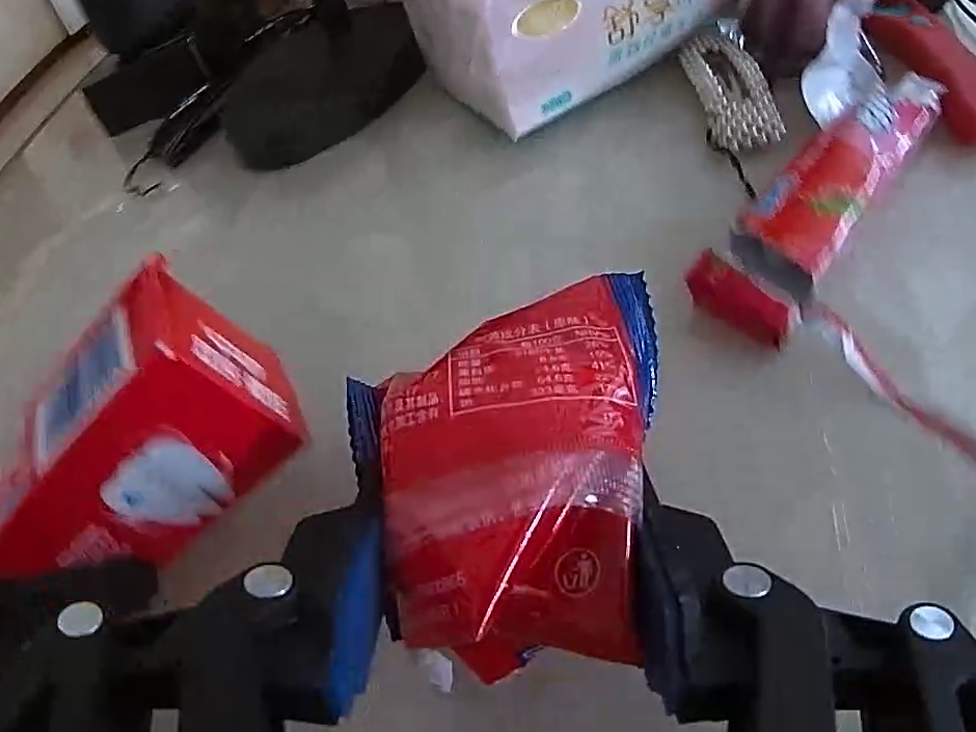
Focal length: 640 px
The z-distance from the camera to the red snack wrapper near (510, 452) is 9.4 cm.
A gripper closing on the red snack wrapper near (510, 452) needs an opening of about 4.1 cm.
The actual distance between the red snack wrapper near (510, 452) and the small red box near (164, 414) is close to 6.7 cm.
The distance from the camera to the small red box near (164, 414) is 10.7 cm.
